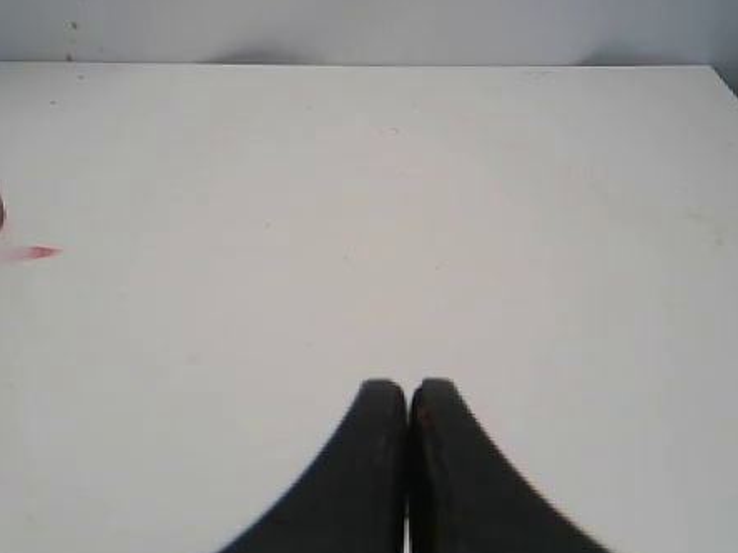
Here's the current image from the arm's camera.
> What's the depth to the surface at x=424, y=306? Answer in millimeters.
435mm
> Estimate the distance that separates the surface at x=196, y=545 and the surface at x=479, y=143. Answer in millimeters.
371mm
> What distance separates the surface at x=175, y=508 from the camera? Answer in millimeters.
328mm
> From the camera's point of view, which is nearer: the surface at x=592, y=166 or the surface at x=196, y=545?
the surface at x=196, y=545
